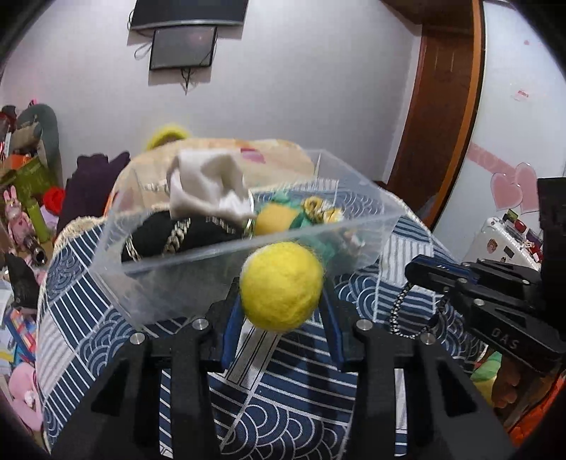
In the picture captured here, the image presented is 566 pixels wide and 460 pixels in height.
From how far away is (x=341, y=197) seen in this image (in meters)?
0.269

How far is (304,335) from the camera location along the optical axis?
6.10 inches

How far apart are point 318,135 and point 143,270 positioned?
1801 mm

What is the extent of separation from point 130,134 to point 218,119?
24.71 inches

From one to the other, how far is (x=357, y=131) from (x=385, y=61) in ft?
2.638

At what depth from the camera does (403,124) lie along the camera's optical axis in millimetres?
1854

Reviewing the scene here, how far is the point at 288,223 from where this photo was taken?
157mm

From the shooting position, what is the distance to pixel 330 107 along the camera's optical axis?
60.82 inches

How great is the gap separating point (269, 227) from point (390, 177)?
7.990 ft

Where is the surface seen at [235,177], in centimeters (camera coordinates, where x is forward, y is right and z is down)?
(15.7, -3.6, -3.9)

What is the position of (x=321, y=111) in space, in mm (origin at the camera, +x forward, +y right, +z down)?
(1541, 305, -939)

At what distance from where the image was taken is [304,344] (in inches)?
5.87

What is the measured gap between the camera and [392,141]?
2.013 m

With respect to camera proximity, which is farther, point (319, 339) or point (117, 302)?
point (319, 339)

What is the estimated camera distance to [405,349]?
65mm

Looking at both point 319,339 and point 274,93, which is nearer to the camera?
point 319,339

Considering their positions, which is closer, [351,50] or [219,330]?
[219,330]
